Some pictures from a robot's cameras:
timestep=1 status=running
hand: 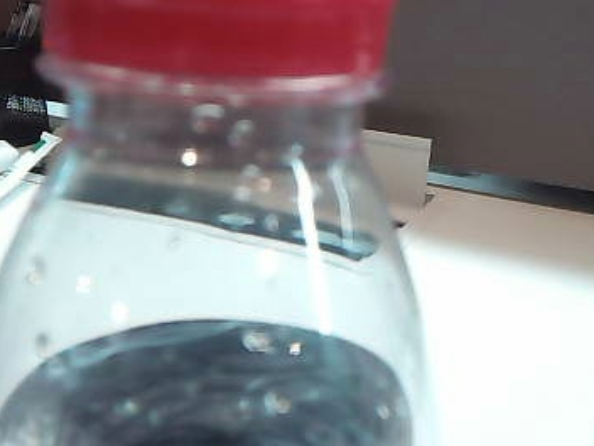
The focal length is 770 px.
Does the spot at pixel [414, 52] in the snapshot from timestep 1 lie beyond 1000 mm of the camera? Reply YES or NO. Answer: NO.
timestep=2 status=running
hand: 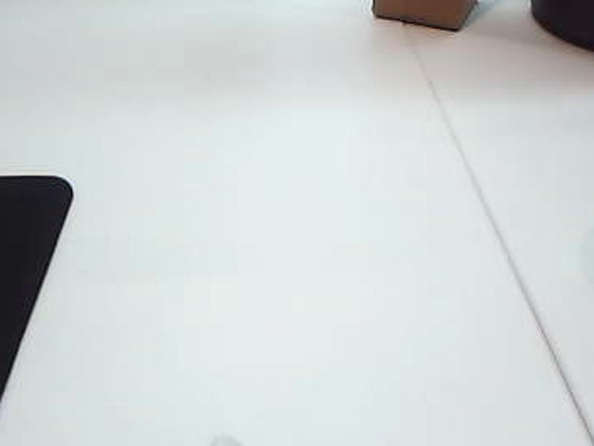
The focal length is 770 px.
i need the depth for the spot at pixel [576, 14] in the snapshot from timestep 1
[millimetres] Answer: 512 mm.
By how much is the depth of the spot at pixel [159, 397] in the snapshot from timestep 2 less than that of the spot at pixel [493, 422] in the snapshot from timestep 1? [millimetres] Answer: 87 mm.
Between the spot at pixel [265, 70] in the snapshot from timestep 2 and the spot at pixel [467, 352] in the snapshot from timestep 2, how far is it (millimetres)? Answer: 264 mm.
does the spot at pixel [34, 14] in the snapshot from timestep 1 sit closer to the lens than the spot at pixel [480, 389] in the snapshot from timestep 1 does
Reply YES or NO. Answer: NO.
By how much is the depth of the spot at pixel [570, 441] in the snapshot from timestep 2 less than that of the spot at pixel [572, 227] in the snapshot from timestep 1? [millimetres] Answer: 312 mm.
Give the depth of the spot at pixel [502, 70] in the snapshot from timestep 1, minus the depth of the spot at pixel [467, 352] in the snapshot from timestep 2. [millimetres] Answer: 250 mm.
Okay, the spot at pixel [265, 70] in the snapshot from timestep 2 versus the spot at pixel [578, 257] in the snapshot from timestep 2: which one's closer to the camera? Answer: The spot at pixel [578, 257] in the snapshot from timestep 2.
